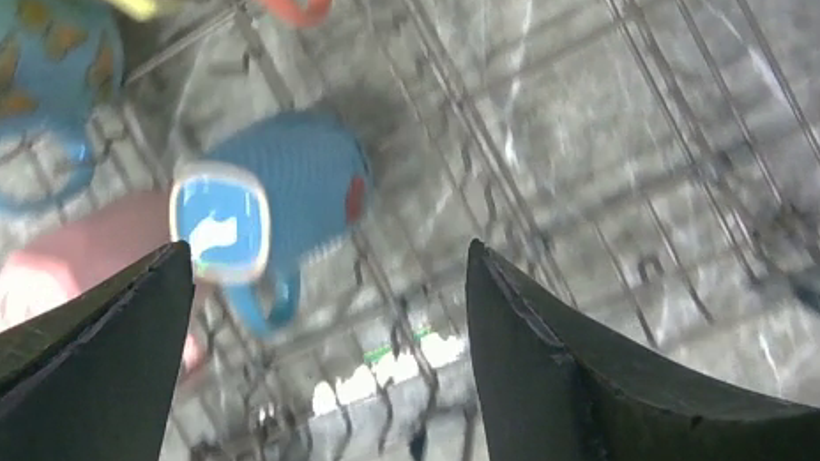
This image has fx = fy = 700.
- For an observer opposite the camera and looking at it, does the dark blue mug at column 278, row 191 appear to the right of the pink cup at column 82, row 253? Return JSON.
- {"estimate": "no"}
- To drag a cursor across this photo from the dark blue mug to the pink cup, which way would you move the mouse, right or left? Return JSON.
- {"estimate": "left"}
